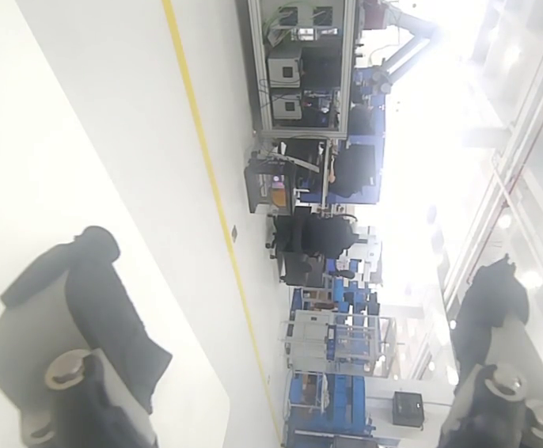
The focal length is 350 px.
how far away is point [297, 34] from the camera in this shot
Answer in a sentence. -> Its depth is about 3.23 meters.
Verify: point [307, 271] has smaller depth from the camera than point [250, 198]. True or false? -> False
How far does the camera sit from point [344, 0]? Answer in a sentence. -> It's roughly 2.77 meters from the lens.
